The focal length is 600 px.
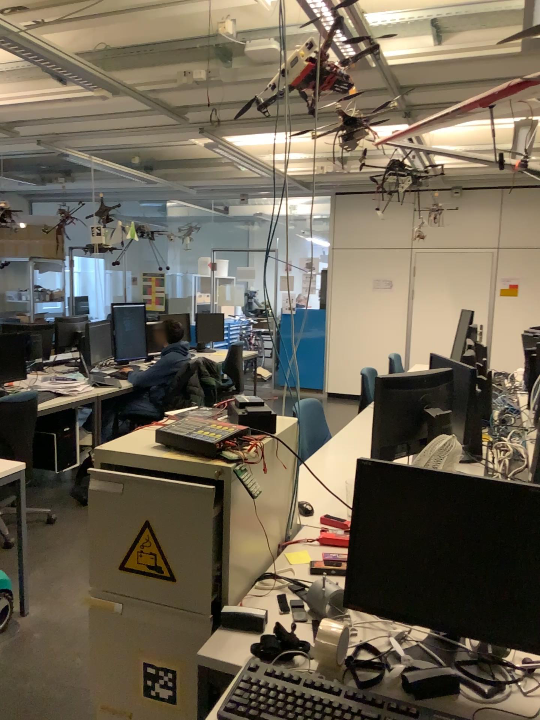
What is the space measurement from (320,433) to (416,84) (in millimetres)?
2204

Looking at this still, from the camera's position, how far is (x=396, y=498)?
1.36 meters

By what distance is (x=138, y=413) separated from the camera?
450 cm

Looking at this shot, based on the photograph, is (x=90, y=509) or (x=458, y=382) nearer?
(x=90, y=509)

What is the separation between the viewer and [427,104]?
12.2ft

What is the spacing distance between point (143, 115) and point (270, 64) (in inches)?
49.1

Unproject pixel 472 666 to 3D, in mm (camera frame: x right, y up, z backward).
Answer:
(444, -686, -1302)

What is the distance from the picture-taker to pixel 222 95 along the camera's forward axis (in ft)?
13.2

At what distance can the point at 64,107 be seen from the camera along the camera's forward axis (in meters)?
4.48

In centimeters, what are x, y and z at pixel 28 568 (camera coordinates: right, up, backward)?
(-129, -115, -319)

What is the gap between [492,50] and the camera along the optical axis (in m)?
3.36

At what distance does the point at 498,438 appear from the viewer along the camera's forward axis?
3748mm

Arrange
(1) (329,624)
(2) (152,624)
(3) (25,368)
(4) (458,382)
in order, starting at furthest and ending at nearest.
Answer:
(3) (25,368) → (4) (458,382) → (2) (152,624) → (1) (329,624)

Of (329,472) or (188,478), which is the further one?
(329,472)

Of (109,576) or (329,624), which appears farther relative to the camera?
(109,576)

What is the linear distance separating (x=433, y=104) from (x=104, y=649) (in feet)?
11.3

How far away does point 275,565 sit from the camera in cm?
179

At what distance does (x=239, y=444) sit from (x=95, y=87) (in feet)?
9.81

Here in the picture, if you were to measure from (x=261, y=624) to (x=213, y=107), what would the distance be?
11.9 ft

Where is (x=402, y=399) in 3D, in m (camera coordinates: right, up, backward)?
(0.54, -0.19, -2.40)

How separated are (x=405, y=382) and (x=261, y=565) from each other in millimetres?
999

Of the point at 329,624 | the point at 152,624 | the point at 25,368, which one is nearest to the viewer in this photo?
the point at 329,624

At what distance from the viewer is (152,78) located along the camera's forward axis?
3.98 meters
